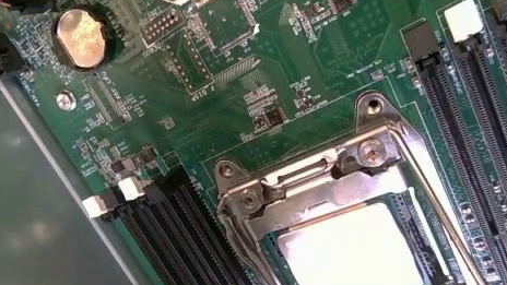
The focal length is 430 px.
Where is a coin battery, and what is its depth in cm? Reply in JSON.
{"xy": [81, 37], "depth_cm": 15.0}
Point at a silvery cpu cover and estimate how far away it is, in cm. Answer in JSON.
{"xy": [254, 218], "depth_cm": 15.8}
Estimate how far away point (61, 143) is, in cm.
18.0
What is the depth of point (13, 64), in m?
0.164
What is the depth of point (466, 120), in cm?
12.5
